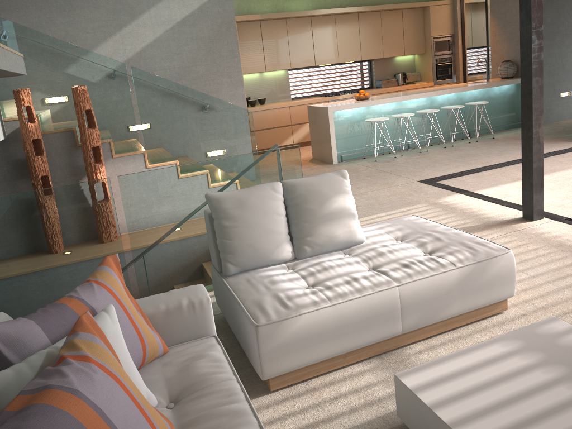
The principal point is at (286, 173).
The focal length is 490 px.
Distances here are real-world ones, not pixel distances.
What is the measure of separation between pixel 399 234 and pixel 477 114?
20.7 ft

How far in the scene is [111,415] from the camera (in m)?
1.31

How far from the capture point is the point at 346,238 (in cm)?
313

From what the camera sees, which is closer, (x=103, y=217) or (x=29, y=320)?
(x=29, y=320)

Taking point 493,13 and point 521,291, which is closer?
point 521,291

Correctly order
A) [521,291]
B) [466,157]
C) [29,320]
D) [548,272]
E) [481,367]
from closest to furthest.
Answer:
[29,320], [481,367], [521,291], [548,272], [466,157]

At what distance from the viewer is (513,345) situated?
2187mm

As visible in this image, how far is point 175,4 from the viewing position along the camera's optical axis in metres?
6.55

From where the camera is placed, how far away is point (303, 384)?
97.9 inches

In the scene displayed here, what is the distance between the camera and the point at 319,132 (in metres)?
8.04

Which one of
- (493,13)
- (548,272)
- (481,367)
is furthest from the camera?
(493,13)

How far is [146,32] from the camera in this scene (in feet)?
21.2

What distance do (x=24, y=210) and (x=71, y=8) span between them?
388 centimetres

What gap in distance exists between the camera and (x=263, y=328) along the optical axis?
2.33 meters

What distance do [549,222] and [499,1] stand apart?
6.48 metres

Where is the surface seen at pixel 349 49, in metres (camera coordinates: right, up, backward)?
(1.30, 2.50, -10.04)

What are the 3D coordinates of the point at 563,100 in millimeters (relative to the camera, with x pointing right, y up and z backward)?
(5219, 1360, -9290)

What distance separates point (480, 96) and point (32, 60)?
23.4ft

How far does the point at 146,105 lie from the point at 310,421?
3.97m

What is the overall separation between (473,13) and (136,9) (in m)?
7.78

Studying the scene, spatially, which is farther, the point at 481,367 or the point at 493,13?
the point at 493,13

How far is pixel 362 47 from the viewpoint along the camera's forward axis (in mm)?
10135

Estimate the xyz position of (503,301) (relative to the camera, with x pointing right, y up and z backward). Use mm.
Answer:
(1276, -758, -2903)
